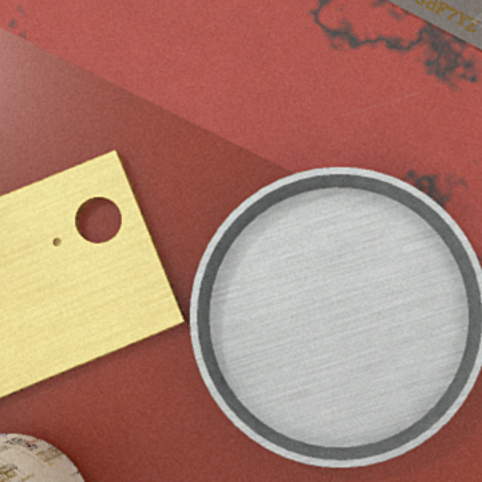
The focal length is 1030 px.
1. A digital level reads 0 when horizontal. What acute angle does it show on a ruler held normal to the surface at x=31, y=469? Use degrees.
0
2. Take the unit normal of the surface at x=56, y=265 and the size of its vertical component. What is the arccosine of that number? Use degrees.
0
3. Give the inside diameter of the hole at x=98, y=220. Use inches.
0.8
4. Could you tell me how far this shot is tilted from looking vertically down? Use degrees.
7
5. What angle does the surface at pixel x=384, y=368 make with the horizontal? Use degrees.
0
